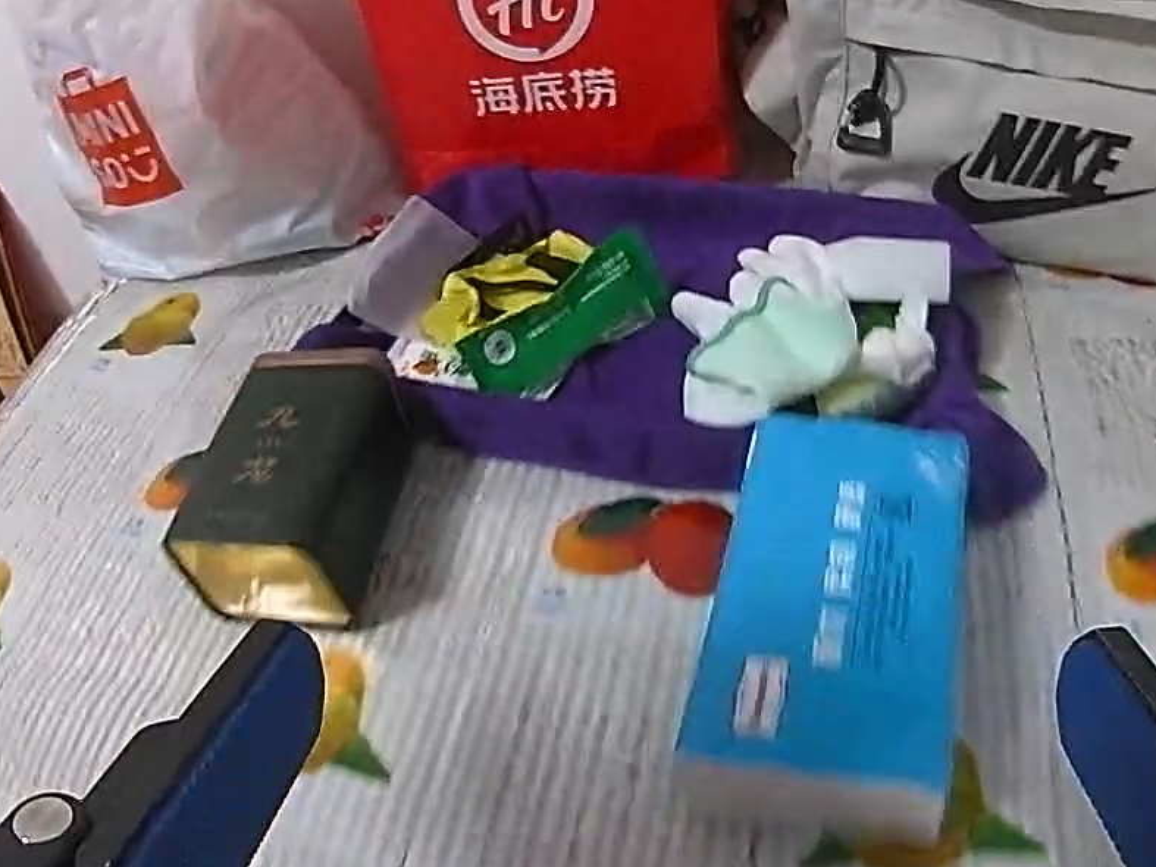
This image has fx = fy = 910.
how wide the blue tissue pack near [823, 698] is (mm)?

About 84 millimeters

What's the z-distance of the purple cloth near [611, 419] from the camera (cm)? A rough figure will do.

About 40 centimeters

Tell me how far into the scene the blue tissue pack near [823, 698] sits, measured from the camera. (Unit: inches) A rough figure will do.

About 11 inches

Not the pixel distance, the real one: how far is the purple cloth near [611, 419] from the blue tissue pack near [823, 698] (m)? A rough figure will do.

About 0.17 meters

